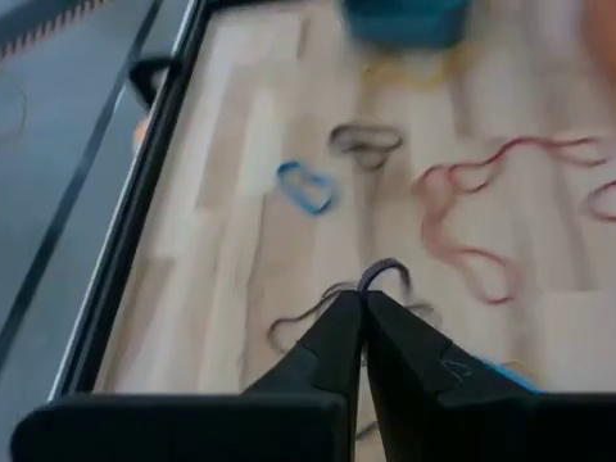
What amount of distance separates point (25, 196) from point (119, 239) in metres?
1.730

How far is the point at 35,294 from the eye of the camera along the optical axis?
60.36 inches

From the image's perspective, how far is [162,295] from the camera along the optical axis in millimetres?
388

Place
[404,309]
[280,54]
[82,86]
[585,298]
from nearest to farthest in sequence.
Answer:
[404,309]
[585,298]
[280,54]
[82,86]

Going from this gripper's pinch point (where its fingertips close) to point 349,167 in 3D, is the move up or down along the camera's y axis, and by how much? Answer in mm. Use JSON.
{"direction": "up", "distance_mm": 83}

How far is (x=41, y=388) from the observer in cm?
134.7

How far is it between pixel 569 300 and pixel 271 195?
27.2 cm

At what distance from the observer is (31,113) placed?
2.097 m

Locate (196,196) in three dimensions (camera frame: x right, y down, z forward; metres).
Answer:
(-0.115, -0.035, 0.437)

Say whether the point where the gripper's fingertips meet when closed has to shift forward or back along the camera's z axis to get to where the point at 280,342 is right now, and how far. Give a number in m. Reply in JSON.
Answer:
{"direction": "forward", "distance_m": 0.230}

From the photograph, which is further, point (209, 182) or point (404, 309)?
point (209, 182)

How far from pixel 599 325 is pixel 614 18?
281 millimetres

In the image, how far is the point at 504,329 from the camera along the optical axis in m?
0.301

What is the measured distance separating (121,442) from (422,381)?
4.1 cm

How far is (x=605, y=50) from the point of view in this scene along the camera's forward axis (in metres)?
0.392

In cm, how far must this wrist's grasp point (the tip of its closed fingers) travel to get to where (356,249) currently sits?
25.6

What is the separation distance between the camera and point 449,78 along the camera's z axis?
436 mm

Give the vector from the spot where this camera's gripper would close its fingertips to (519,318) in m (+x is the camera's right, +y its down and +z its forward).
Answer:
(0.143, 0.045, 0.193)

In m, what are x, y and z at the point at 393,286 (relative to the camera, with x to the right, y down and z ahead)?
(0.070, 0.046, 0.338)

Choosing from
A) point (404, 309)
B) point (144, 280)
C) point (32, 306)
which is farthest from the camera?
point (32, 306)

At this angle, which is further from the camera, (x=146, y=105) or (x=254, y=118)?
(x=146, y=105)

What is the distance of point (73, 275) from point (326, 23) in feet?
4.586

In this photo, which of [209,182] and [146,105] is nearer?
[209,182]

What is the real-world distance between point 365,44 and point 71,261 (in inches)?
58.09

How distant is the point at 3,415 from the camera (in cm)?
133.1

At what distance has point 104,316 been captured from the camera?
379 mm

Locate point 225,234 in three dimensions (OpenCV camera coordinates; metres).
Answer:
(-0.079, 0.003, 0.405)
